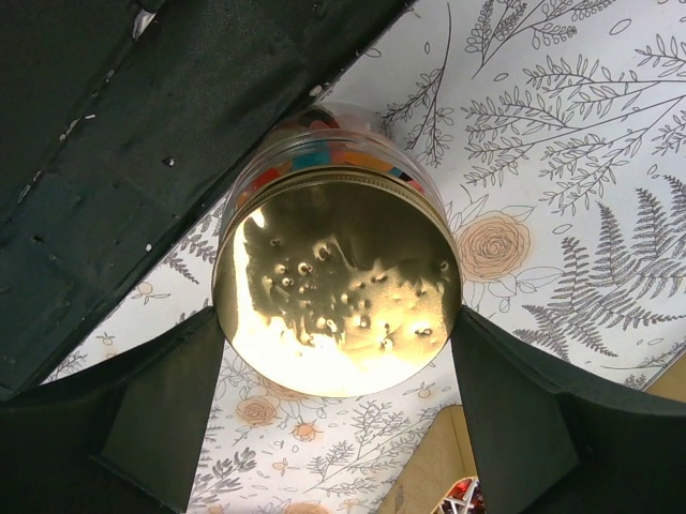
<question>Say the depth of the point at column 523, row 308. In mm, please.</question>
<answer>240 mm</answer>
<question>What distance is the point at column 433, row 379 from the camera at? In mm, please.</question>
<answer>270 mm</answer>
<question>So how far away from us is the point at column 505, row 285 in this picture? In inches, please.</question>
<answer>9.1 in</answer>
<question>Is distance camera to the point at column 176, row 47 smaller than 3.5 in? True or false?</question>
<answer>false</answer>
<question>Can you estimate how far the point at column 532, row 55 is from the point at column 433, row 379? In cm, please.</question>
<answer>19.0 cm</answer>
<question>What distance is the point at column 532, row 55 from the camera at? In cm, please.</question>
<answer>17.0 cm</answer>
